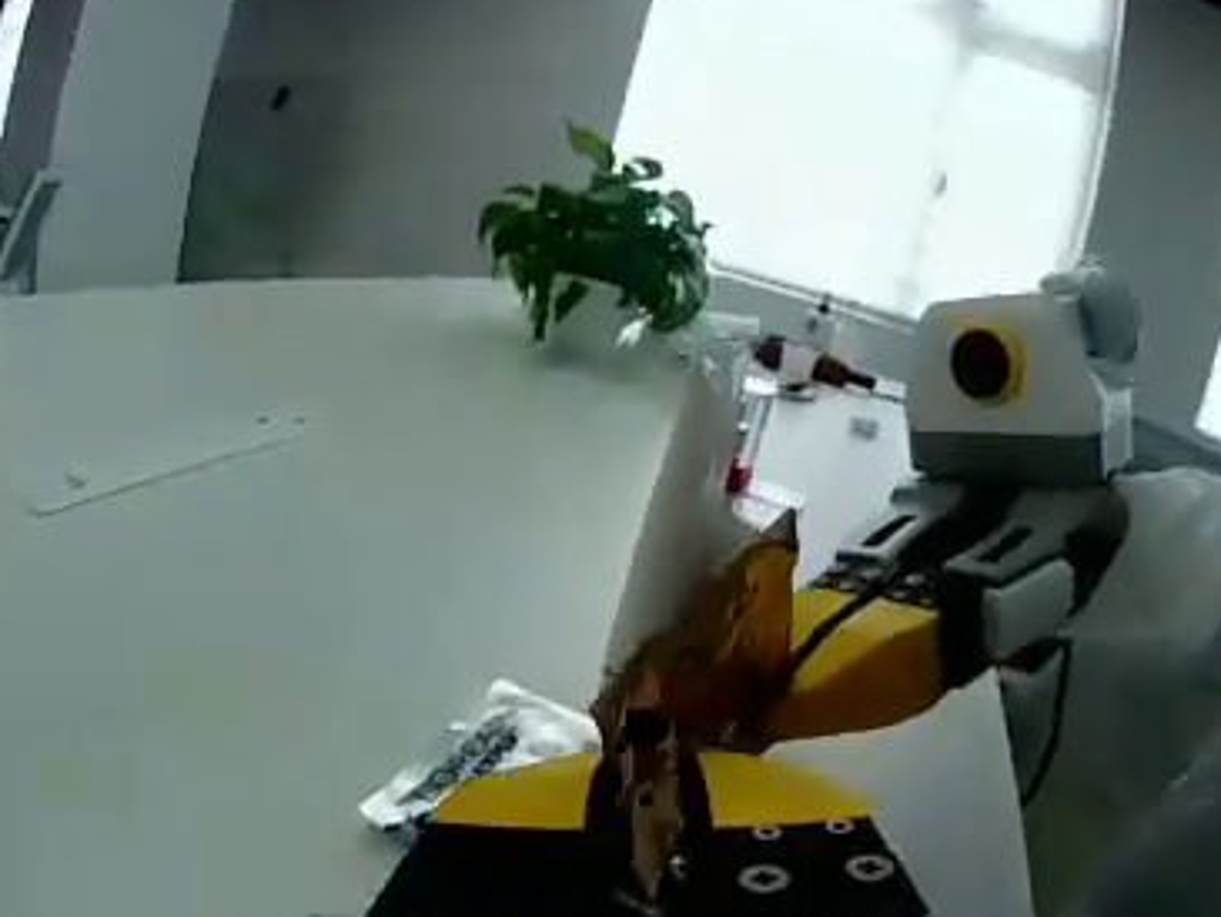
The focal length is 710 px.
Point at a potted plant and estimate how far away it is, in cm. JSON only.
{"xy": [603, 242], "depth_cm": 102.3}
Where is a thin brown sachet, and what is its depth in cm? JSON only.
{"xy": [704, 634], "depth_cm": 13.2}
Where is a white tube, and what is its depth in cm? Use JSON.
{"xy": [677, 510], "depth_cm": 27.6}
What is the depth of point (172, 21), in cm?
204.9
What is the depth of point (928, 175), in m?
2.28
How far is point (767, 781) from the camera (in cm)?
9.2
